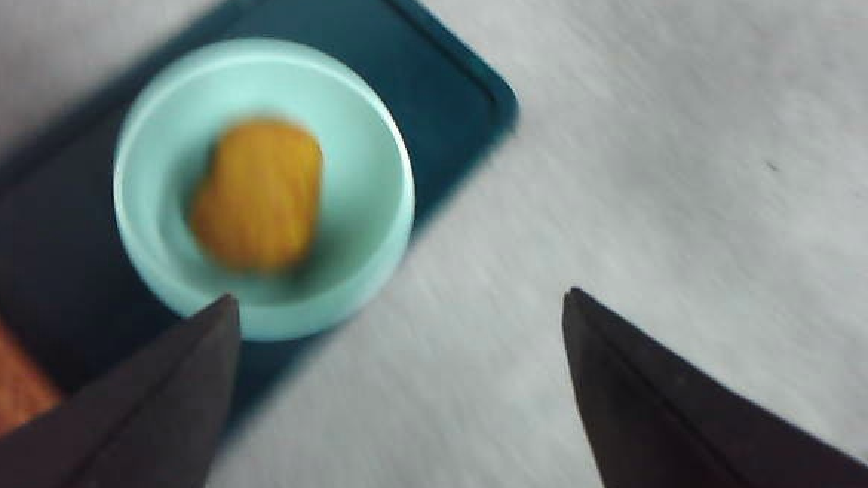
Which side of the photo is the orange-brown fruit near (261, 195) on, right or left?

Left.

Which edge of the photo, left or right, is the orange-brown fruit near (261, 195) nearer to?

Left.

